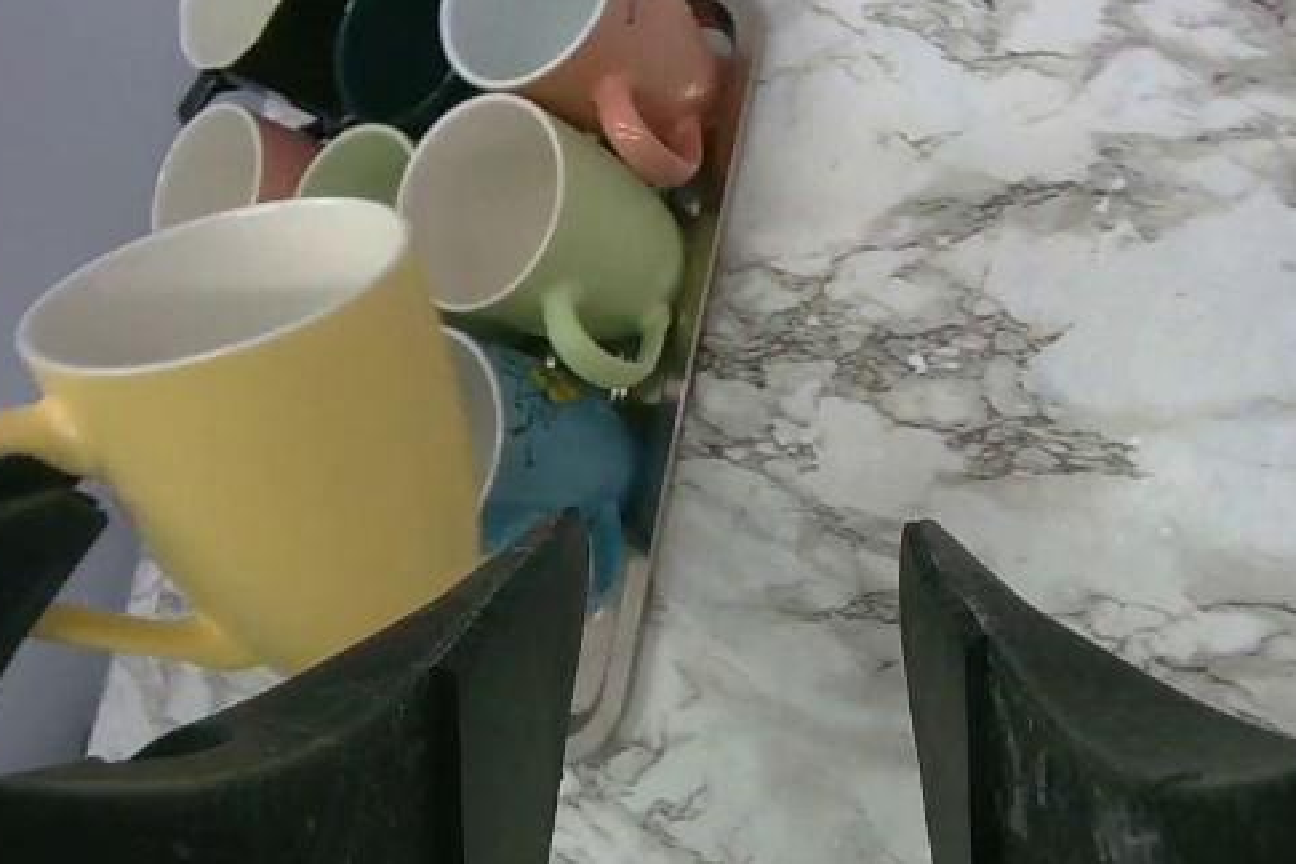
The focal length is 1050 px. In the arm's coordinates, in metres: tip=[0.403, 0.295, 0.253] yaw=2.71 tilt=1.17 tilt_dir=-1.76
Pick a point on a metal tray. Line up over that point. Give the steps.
Metal tray: at (732, 14)
Spot straight below the gripper: (1114, 607)
Error right in the picture ≈ -0.135 m
Error up in the picture ≈ 0.258 m
Picture right, in the arm's axes = (cos(yaw), sin(yaw)) = (cos(2.71), sin(2.71)) = (-0.908, 0.418)
Picture up, in the arm's axes = (-sin(yaw), cos(yaw)) = (-0.418, -0.908)
Move = error right * picture right + error up * picture up = -0.135 * (-0.908, 0.418) + 0.258 * (-0.418, -0.908) = (0.015, -0.291) m
New position = tip + move = (0.403, 0.295) + (0.015, -0.291) = (0.418, 0.004) m
Distance to move = sqrt(0.015^2 + (-0.291)^2) = 0.291 m
Lined up before the move (within 0.02 m)? 0.291 >= 0.02, so no
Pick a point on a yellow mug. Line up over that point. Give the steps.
Yellow mug: at (246, 366)
Spot straight below the gripper: (1114, 607)
Error right in the picture ≈ -0.105 m
Error up in the picture ≈ 0.040 m
Picture right, in the arm's axes = (cos(yaw), sin(yaw)) = (cos(2.71), sin(2.71)) = (-0.908, 0.418)
Picture up, in the arm's axes = (-sin(yaw), cos(yaw)) = (-0.418, -0.908)
Move = error right * picture right + error up * picture up = -0.105 * (-0.908, 0.418) + 0.040 * (-0.418, -0.908) = (0.079, -0.080) m
New position = tip + move = (0.403, 0.295) + (0.079, -0.080) = (0.482, 0.215) m
Distance to move = sqrt(0.079^2 + (-0.080)^2) = 0.112 m
Lined up before the move (within 0.02 m)? 0.112 >= 0.02, so no
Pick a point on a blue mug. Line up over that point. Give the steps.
Blue mug: at (548, 438)
Spot straight below the gripper: (1114, 607)
Error right in the picture ≈ -0.173 m
Error up in the picture ≈ 0.062 m
Picture right, in the arm's axes = (cos(yaw), sin(yaw)) = (cos(2.71), sin(2.71)) = (-0.908, 0.418)
Picture up, in the arm's axes = (-sin(yaw), cos(yaw)) = (-0.418, -0.908)
Move = error right * picture right + error up * picture up = -0.173 * (-0.908, 0.418) + 0.062 * (-0.418, -0.908) = (0.131, -0.129) m
New position = tip + move = (0.403, 0.295) + (0.131, -0.129) = (0.534, 0.166) m
Distance to move = sqrt(0.131^2 + (-0.129)^2) = 0.184 m
Lined up before the move (within 0.02 m)? 0.184 >= 0.02, so no
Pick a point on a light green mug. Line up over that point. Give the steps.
Light green mug: at (601, 281)
Spot straight below the gripper: (1114, 607)
Error right in the picture ≈ -0.160 m
Error up in the picture ≈ 0.122 m
Picture right, in the arm's axes = (cos(yaw), sin(yaw)) = (cos(2.71), sin(2.71)) = (-0.908, 0.418)
Picture up, in the arm's axes = (-sin(yaw), cos(yaw)) = (-0.418, -0.908)
Move = error right * picture right + error up * picture up = -0.160 * (-0.908, 0.418) + 0.122 * (-0.418, -0.908) = (0.094, -0.178) m
New position = tip + move = (0.403, 0.295) + (0.094, -0.178) = (0.497, 0.117) m
Distance to move = sqrt(0.094^2 + (-0.178)^2) = 0.201 m
Lined up before the move (within 0.02 m)? 0.201 >= 0.02, so no
